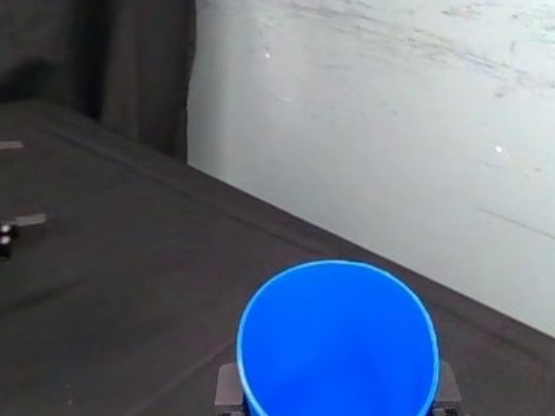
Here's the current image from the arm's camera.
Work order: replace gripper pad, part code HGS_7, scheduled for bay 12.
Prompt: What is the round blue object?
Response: A blue cup

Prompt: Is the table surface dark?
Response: Yes, the table surface is dark.

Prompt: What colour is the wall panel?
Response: Light grey

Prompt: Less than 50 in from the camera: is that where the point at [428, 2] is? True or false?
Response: True.

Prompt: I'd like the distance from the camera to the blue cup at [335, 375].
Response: ~7.9 in.

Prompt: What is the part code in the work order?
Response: The part code is HGS_7.

